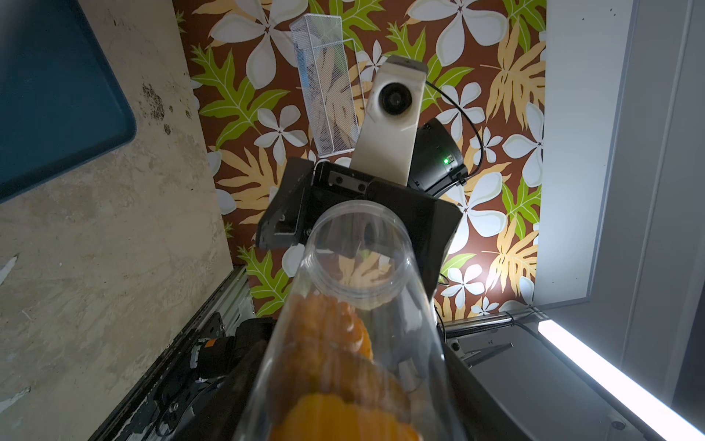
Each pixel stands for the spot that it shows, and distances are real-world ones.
the spot at (545,283) distance from the spot at (449,22): 84.1 cm
the spot at (170,420) distance from the spot at (550,120): 108.7 cm
the spot at (284,324) distance from the spot at (269,76): 71.1 cm
depth gap the spot at (449,22) vs the spot at (65,344): 39.1 cm
lens-to-spot at (170,420) distance: 37.9 cm
the spot at (284,324) depth estimate: 7.7 cm
the spot at (545,283) range from camera: 86.4 cm
depth reading for the spot at (550,120): 72.4 cm
